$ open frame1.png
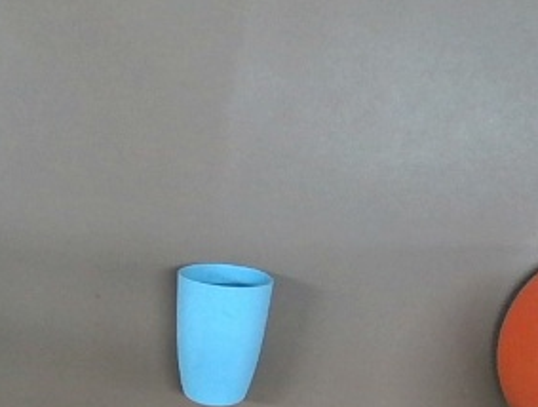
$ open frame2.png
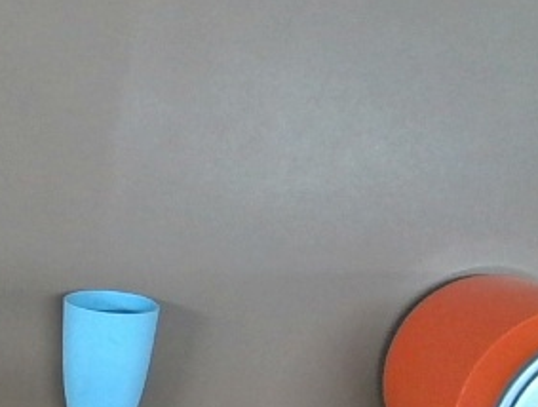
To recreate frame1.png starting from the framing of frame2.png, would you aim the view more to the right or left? left
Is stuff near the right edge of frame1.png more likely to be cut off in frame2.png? no
